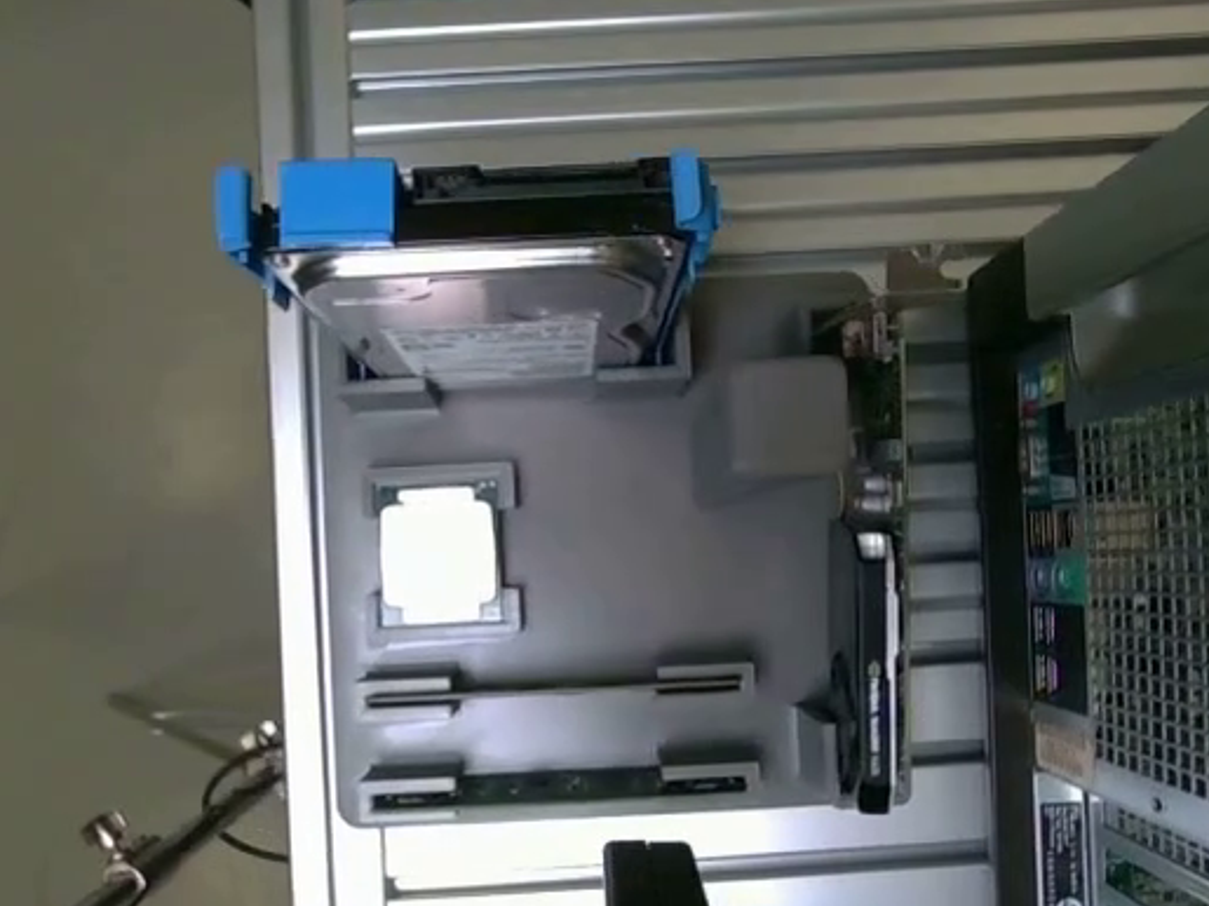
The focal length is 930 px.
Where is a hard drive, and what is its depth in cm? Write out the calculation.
Position in the image: (465, 278)
Edge pixels: (260, 276), (696, 267)
Span in pixels = √((696 − 260)² + (276 − 267)²) = 436 px
True span ≈ 10.9 cm
Depth = focal length × true span / span in pixels = 930 × 10.9 / 436 = 23.2 cm
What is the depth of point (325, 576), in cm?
36.6
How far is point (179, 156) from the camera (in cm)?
125.1
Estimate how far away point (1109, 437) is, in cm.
29.2
